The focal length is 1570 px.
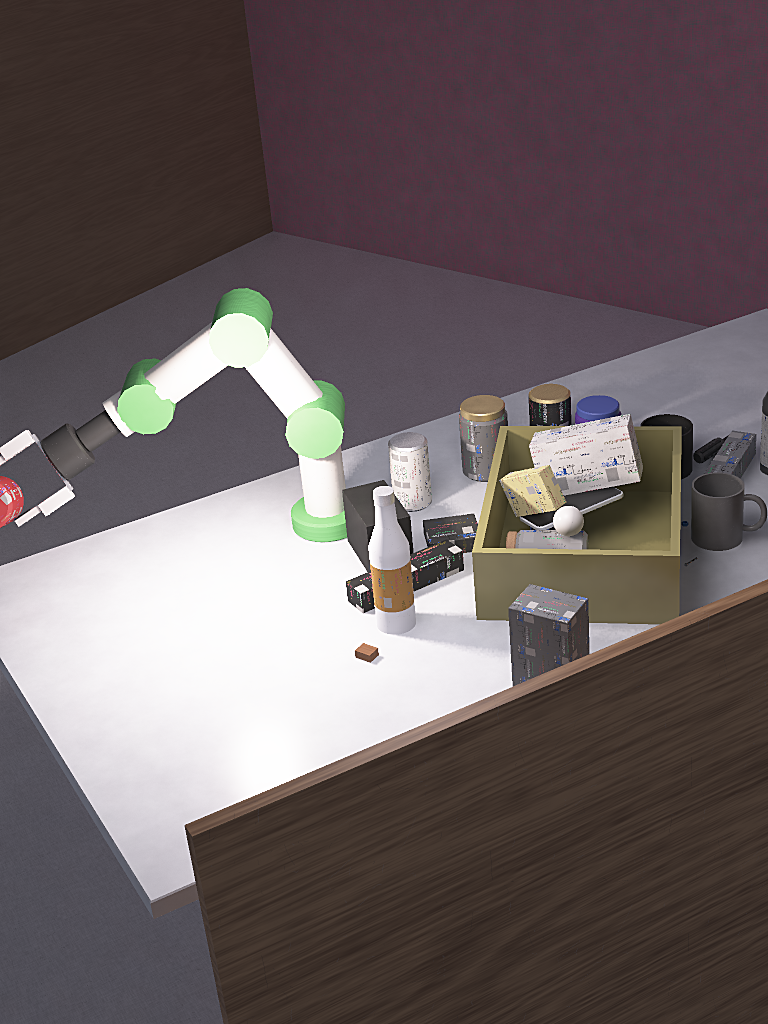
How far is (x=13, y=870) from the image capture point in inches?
131.60

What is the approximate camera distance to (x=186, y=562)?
2574 mm

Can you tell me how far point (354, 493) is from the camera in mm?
2523

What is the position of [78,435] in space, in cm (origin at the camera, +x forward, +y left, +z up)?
(259.9, 50.7, 12.7)

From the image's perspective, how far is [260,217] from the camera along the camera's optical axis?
6544 mm

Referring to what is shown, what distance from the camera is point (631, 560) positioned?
2.26 metres

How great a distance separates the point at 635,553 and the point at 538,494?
9.32 inches

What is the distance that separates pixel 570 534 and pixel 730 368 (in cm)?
80.3

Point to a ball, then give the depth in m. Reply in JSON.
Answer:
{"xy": [568, 521], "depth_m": 2.375}

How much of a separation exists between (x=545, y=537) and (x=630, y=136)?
3.21 m

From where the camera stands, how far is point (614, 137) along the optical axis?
17.464ft

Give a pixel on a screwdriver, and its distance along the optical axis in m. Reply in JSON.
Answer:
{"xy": [708, 450], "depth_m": 2.708}

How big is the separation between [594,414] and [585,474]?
8.28 inches

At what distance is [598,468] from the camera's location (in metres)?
2.50

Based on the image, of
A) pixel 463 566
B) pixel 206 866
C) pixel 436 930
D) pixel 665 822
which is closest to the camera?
pixel 206 866

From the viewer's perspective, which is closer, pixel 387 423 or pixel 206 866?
pixel 206 866

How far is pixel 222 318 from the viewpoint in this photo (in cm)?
239.7

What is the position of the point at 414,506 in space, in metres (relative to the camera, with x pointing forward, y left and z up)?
(2.643, -0.051, 0.009)

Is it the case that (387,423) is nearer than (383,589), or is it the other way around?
(383,589)
